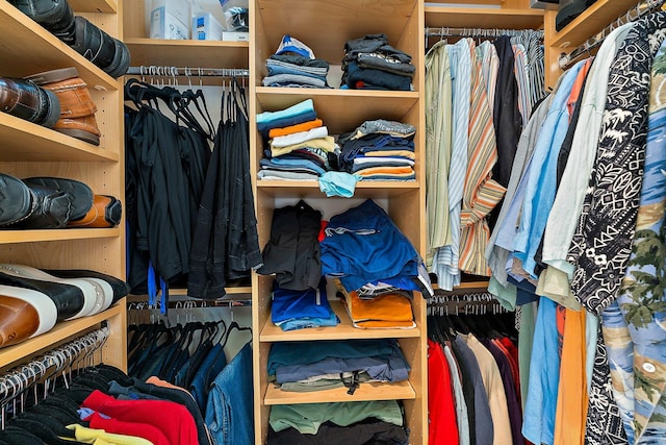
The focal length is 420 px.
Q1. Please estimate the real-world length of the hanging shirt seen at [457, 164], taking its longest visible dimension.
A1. Approximately 0.8 meters.

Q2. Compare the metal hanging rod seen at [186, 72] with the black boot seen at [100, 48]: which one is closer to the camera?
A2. The black boot.

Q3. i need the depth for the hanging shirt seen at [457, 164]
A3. Approximately 1.3 meters.

